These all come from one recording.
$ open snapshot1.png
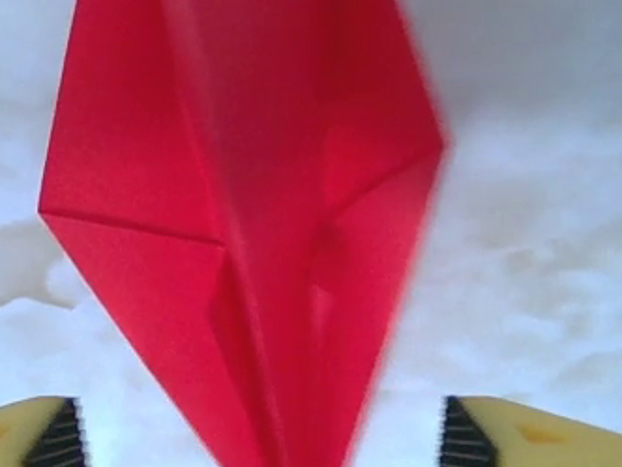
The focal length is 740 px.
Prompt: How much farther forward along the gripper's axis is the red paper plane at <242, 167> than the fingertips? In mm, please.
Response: 95 mm

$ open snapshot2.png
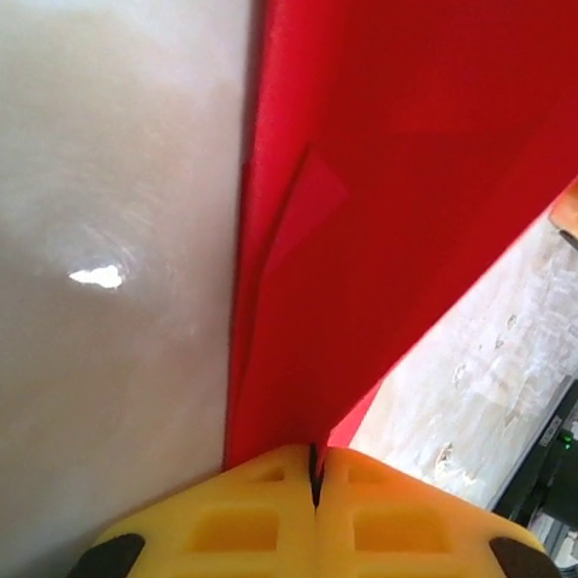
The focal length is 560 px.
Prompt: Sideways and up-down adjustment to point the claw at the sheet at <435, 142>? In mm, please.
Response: right 13 mm / up 58 mm

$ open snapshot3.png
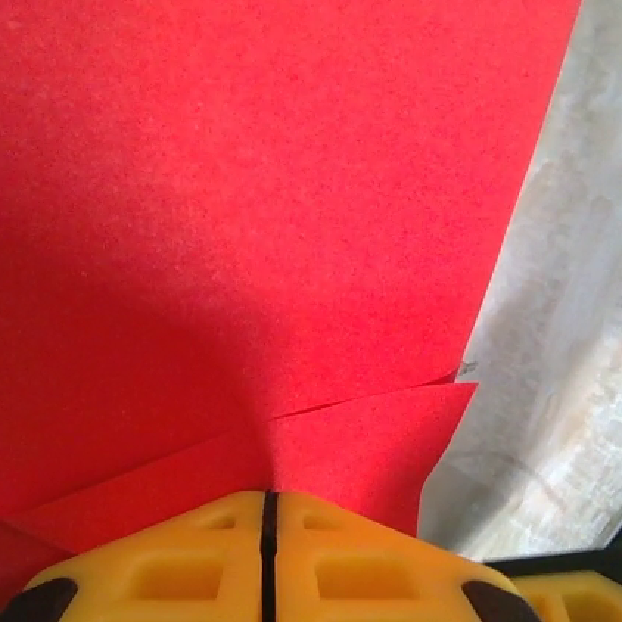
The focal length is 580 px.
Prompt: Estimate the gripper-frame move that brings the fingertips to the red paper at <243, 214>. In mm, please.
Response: left 3 mm / up 51 mm / forward 1 mm

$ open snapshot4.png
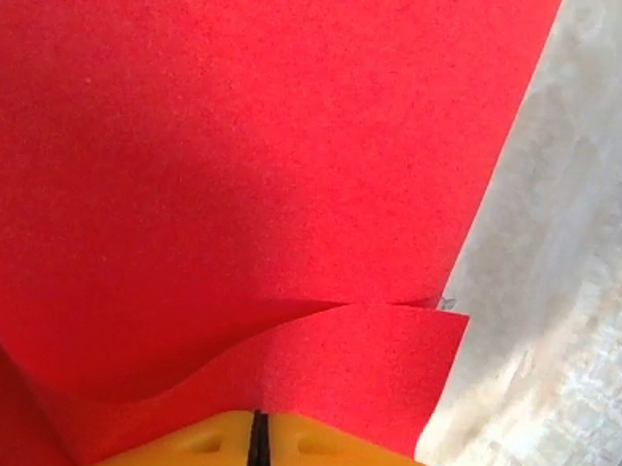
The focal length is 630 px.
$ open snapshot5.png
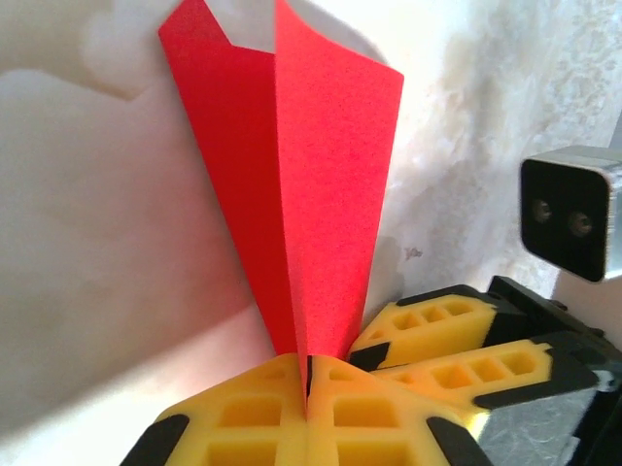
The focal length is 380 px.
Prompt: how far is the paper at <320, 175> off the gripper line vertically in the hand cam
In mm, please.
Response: up 42 mm

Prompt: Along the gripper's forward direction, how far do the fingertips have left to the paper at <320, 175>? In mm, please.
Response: 29 mm

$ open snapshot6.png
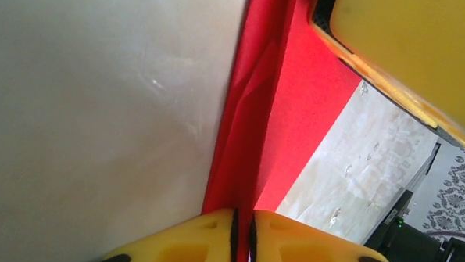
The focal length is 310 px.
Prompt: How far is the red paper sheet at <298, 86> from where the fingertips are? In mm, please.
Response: 46 mm

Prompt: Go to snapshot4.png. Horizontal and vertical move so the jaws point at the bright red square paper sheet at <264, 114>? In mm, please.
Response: right 1 mm / up 49 mm

